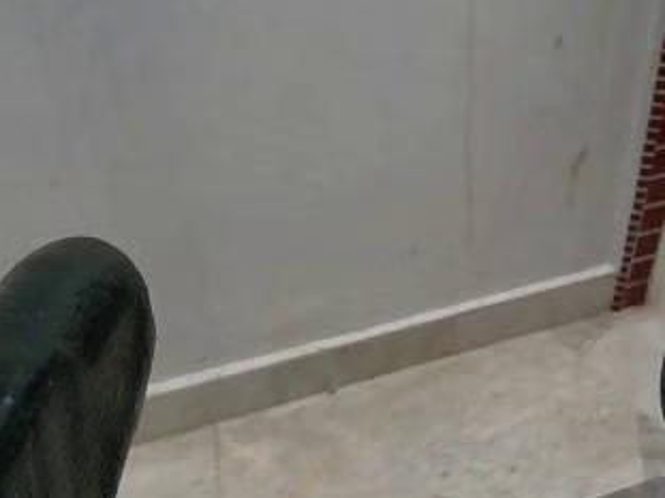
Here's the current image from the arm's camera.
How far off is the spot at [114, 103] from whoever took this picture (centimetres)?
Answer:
98.1
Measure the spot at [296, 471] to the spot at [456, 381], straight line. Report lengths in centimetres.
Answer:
28.2
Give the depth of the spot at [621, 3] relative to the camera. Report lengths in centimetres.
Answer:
114.5
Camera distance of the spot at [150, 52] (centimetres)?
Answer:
96.8
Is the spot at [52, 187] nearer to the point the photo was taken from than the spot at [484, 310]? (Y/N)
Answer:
Y
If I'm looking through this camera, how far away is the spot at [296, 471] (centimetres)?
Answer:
114.7
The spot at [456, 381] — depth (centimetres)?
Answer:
127.6
